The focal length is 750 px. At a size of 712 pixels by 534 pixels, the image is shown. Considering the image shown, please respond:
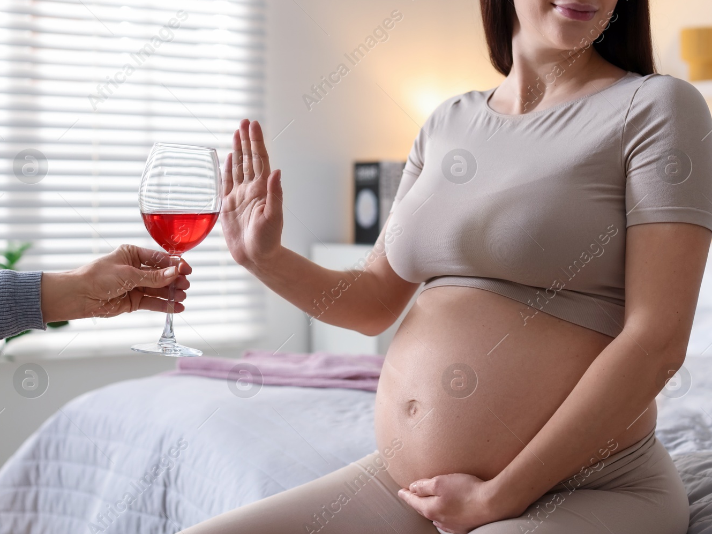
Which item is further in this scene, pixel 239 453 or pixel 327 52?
pixel 327 52

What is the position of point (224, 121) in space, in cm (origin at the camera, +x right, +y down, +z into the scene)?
(-57, -63, 323)

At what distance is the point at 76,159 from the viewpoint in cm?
289

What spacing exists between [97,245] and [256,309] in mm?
739

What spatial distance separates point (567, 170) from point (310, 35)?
2.67 meters

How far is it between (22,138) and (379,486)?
7.62 ft

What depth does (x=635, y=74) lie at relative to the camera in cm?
105

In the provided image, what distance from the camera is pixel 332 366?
213 cm

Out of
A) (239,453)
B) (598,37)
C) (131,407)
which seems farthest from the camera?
(131,407)

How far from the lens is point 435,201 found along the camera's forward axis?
1.07 m

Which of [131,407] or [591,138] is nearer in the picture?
[591,138]

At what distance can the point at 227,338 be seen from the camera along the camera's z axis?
325cm

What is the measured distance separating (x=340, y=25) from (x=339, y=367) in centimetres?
197

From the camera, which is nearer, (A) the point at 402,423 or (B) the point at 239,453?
(A) the point at 402,423

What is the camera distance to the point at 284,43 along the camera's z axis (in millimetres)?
3348

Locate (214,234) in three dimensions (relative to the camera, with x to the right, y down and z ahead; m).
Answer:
(-0.61, -0.14, 3.21)

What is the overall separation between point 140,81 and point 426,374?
2.43 meters

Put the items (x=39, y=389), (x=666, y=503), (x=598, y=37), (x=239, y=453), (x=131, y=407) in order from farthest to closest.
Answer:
(x=39, y=389) → (x=131, y=407) → (x=239, y=453) → (x=598, y=37) → (x=666, y=503)

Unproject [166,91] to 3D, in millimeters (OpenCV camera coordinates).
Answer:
(-779, -724, 3091)

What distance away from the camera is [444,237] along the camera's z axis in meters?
1.03

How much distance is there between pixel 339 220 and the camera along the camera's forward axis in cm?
353

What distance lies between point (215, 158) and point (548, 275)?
0.44 m

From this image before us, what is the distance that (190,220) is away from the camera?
2.95ft
